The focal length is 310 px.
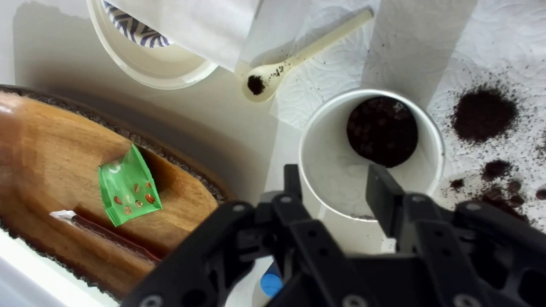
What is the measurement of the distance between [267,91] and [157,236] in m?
0.26

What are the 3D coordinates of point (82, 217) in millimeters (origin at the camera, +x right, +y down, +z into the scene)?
(-297, 97, 483)

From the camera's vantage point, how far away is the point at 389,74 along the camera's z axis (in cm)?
28.3

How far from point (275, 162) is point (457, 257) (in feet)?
0.90

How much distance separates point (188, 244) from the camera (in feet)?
0.33

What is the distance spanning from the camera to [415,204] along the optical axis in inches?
4.86

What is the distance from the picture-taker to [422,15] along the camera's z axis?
26.2 cm

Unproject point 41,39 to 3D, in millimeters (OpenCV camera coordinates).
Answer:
(-340, -168, 456)

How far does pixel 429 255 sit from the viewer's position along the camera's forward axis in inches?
3.42

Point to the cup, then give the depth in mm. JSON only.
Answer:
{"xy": [330, 143], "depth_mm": 262}

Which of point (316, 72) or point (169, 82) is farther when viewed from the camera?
point (169, 82)

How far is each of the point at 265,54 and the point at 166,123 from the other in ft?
0.53

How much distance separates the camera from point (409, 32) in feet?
0.88

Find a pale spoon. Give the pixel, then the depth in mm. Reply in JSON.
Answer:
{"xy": [328, 42], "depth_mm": 293}

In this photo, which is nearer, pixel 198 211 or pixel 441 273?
pixel 441 273

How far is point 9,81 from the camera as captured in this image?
0.51 metres

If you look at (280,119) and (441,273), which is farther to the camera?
(280,119)

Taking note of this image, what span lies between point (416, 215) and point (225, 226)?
69 mm

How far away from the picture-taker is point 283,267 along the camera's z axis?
0.11 m
